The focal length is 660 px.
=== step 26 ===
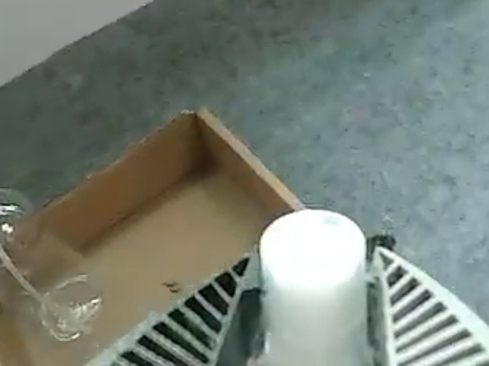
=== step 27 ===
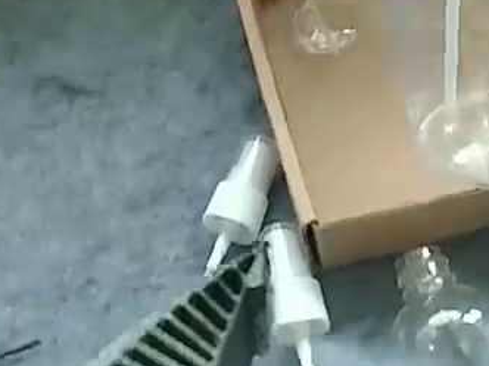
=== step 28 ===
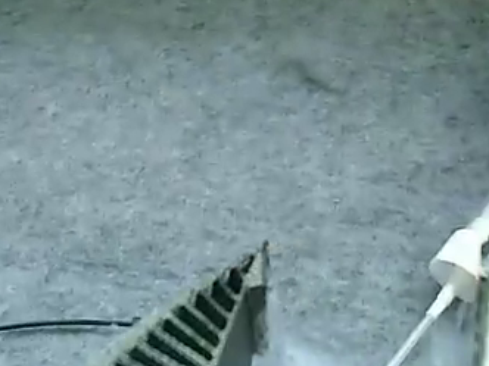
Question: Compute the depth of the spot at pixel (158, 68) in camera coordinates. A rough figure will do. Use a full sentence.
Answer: The z-distance from the camera to the spot at pixel (158, 68) is 33cm.

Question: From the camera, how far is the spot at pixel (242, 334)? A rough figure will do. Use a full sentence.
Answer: The photo places the spot at pixel (242, 334) at a depth of 12cm.

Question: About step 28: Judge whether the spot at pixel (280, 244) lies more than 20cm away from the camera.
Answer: yes

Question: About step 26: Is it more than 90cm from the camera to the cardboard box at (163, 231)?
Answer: no

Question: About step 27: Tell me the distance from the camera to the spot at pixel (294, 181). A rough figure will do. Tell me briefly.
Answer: The depth of the spot at pixel (294, 181) is 24cm.

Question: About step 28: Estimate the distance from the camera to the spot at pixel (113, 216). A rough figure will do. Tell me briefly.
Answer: The spot at pixel (113, 216) sits 29cm from the camera.

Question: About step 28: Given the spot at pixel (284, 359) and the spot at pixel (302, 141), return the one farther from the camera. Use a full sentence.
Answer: Of the two, the spot at pixel (284, 359) and the spot at pixel (302, 141), the farther is the spot at pixel (302, 141).

